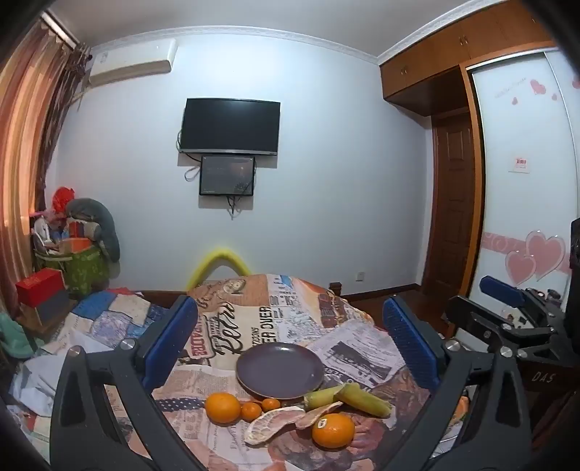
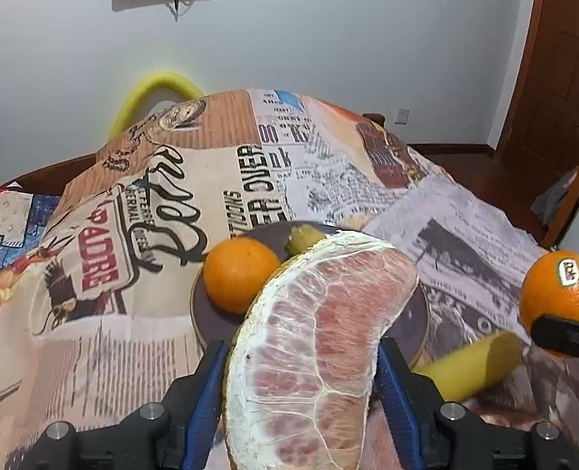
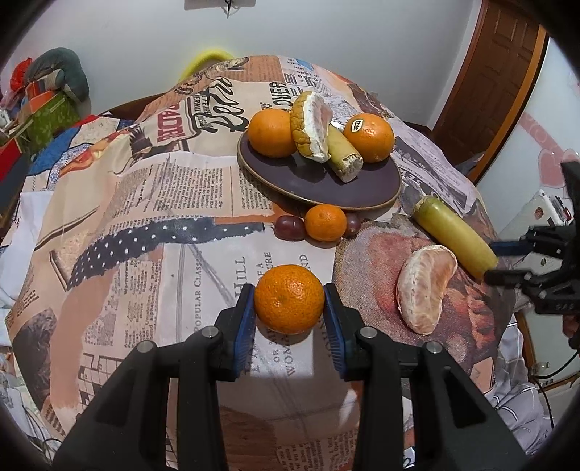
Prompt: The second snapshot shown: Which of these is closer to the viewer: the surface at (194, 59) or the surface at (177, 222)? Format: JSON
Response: {"estimate": "surface at (177, 222)"}

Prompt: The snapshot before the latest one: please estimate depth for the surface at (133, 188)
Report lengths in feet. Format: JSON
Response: {"estimate_ft": 1.3}

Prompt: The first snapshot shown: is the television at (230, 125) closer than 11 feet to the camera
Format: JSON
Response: {"estimate": true}

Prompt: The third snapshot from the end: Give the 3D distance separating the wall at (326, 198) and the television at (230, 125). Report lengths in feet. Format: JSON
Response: {"estimate_ft": 3.2}

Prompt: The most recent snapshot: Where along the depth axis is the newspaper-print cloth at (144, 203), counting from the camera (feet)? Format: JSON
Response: {"estimate_ft": 0.6}

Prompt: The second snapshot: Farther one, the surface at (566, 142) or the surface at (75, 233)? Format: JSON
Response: {"estimate": "surface at (566, 142)"}

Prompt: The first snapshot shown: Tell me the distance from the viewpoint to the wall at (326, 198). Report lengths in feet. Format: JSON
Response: {"estimate_ft": 6.0}

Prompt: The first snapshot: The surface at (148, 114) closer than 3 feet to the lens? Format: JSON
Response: {"estimate": false}

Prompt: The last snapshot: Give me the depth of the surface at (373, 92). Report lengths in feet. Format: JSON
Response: {"estimate_ft": 4.9}

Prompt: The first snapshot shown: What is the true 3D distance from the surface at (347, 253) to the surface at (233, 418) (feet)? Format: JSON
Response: {"estimate_ft": 6.0}

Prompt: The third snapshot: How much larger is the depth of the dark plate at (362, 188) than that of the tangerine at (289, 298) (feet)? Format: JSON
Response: {"estimate_ft": 0.4}

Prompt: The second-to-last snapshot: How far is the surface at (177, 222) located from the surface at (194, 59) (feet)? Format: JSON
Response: {"estimate_ft": 3.8}

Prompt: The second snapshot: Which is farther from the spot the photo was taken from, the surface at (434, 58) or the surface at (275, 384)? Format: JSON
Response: {"estimate": "surface at (434, 58)"}

